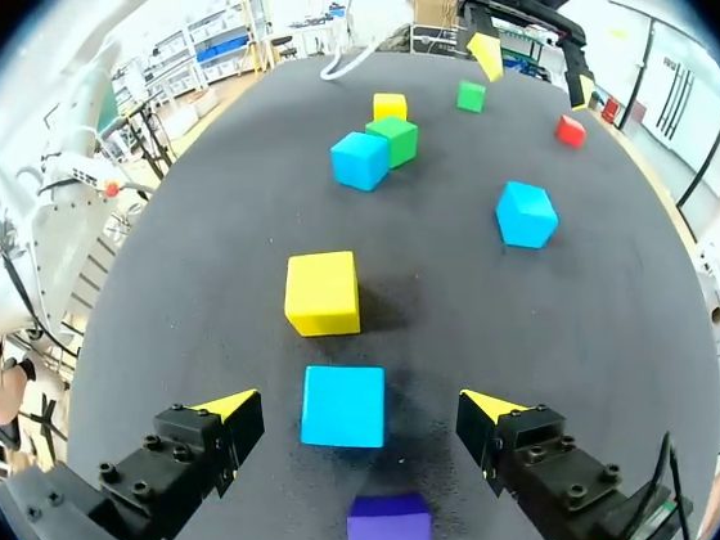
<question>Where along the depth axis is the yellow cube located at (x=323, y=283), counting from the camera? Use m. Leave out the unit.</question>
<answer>0.114</answer>
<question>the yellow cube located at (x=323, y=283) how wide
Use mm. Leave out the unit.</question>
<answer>30</answer>
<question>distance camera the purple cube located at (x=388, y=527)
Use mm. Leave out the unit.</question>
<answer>69</answer>
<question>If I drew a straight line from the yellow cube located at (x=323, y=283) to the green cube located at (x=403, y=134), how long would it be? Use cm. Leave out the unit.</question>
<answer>13.7</answer>
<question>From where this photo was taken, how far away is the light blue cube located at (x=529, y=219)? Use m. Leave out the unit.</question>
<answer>0.136</answer>
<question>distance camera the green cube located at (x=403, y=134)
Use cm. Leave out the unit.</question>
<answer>17.4</answer>
